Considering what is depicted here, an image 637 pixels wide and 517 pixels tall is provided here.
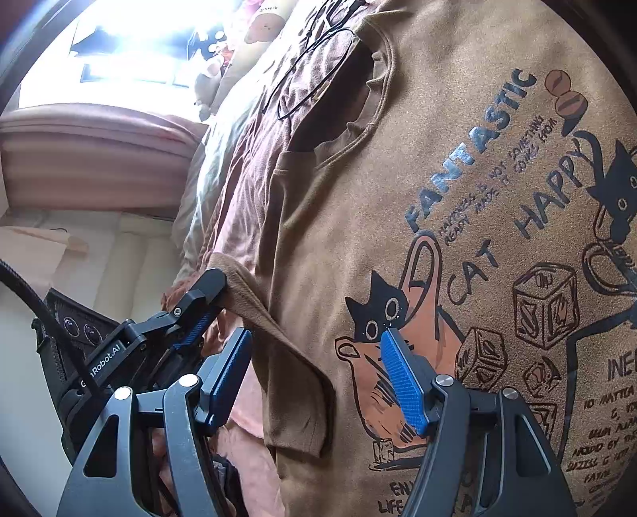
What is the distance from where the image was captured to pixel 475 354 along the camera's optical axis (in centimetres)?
8.7

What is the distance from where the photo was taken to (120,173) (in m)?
0.922

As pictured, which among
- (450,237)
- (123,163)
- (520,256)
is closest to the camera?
(520,256)

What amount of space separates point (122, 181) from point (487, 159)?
56.69 inches

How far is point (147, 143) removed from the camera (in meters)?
0.882

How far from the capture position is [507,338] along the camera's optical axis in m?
0.077

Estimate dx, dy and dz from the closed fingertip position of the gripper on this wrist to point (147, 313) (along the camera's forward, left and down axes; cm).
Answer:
(82.0, 78.4, 17.8)

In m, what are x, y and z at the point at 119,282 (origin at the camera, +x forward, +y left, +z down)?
(0.955, 0.977, 0.080)

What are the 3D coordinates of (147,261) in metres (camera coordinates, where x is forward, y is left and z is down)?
(1.101, 0.891, -0.030)

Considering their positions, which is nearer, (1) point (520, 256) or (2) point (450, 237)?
(1) point (520, 256)

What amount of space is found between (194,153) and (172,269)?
0.595 m

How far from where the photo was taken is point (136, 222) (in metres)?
1.136

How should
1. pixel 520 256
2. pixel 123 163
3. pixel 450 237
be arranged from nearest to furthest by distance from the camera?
pixel 520 256 < pixel 450 237 < pixel 123 163

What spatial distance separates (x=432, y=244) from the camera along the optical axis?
11.4 centimetres

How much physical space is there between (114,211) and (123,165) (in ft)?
1.048

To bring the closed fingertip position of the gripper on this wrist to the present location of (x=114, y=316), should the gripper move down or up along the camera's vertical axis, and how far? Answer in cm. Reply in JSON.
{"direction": "down", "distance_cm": 19.2}

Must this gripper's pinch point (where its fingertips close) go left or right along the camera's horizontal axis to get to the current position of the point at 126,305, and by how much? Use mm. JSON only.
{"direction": "left", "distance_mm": 896}

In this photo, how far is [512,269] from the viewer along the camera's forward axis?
0.261 ft

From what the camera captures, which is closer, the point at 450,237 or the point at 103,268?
the point at 450,237

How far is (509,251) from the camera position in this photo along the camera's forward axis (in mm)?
82

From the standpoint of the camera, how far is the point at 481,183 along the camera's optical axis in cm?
9.4

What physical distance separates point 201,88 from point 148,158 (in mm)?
442

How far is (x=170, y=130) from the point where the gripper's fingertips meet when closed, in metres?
1.204

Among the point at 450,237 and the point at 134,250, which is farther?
the point at 134,250

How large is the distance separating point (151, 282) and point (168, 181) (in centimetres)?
51.3

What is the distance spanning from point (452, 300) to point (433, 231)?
3.5cm

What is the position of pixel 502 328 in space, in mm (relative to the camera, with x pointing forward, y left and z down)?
(80, -76, 25)
